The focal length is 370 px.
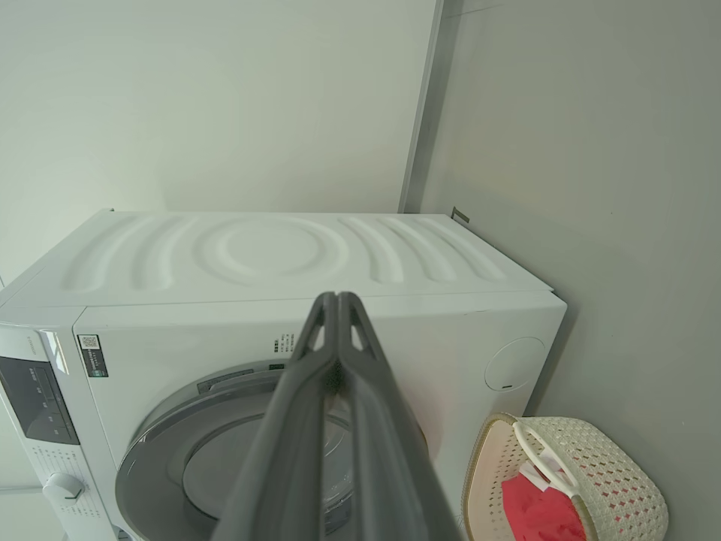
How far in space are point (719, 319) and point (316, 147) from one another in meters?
0.705

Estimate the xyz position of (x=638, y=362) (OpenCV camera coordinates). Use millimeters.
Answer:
(318, 106, 449)

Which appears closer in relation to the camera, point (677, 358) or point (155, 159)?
point (677, 358)

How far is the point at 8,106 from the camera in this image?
2.032 feet

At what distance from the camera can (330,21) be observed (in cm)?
71.7

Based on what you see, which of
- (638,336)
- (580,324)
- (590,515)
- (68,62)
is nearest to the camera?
(590,515)

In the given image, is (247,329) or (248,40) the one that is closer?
(247,329)

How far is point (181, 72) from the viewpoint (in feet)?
2.218

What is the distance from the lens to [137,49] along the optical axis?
0.640m

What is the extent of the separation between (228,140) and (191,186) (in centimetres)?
13.4

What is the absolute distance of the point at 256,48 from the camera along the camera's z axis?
2.300ft

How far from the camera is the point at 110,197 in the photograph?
0.750 m

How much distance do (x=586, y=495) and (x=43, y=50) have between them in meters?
1.046

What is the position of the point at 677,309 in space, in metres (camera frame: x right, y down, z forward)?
(0.329, 0.041, 0.409)

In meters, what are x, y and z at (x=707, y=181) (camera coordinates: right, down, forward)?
(0.332, -0.086, 0.375)

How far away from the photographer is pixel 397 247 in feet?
1.914

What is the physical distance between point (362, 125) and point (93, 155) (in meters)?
0.575

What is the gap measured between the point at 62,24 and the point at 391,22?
616 millimetres

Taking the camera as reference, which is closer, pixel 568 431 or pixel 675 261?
pixel 675 261

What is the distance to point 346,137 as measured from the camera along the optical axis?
83.1 centimetres

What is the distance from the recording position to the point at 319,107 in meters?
0.784

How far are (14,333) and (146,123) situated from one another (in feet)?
1.736

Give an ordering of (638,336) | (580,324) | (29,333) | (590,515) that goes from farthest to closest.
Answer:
1. (580,324)
2. (638,336)
3. (590,515)
4. (29,333)
